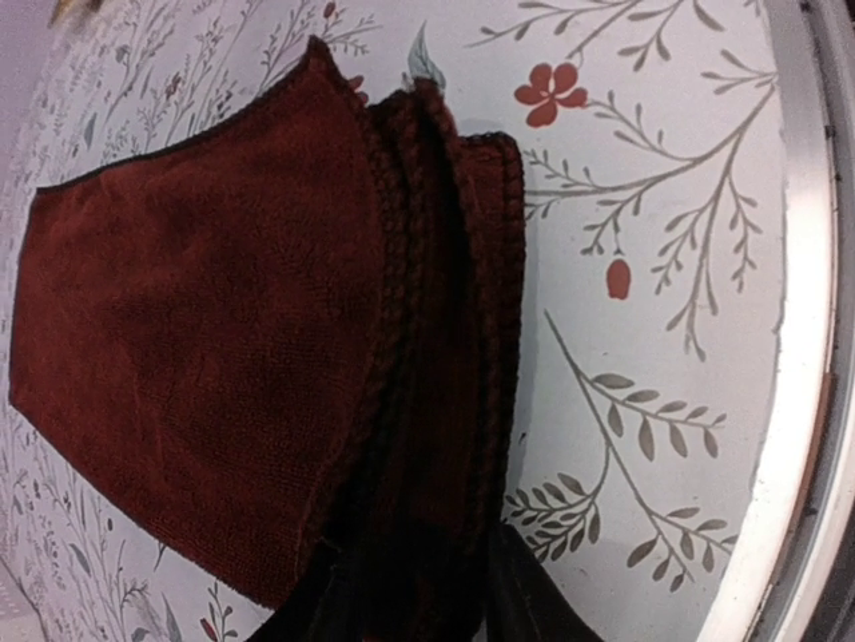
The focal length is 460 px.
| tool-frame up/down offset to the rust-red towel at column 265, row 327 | Up: 3 cm |
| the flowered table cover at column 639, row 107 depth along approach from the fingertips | 4 cm |
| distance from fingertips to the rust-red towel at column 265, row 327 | 7 cm |
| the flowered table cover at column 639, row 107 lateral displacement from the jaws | Right: 5 cm |
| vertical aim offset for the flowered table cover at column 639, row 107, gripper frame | Up: 9 cm |
